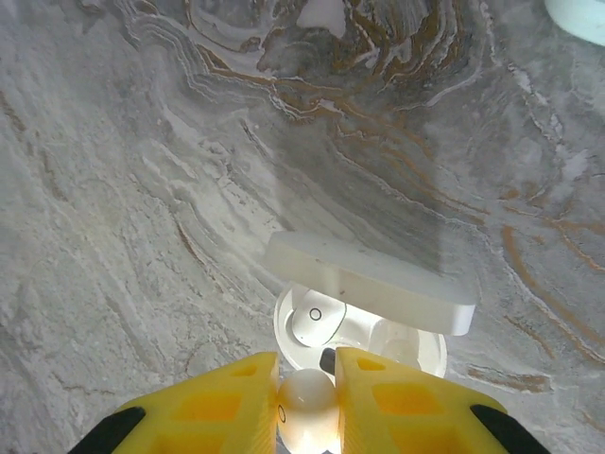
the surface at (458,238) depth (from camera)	5.0 inches.
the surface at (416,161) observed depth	5.2 inches.
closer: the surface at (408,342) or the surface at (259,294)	The surface at (408,342).
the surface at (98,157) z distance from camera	7.5 inches.
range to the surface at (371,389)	2.7 inches.
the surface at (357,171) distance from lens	5.5 inches.
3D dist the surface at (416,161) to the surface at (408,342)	2.5 inches.
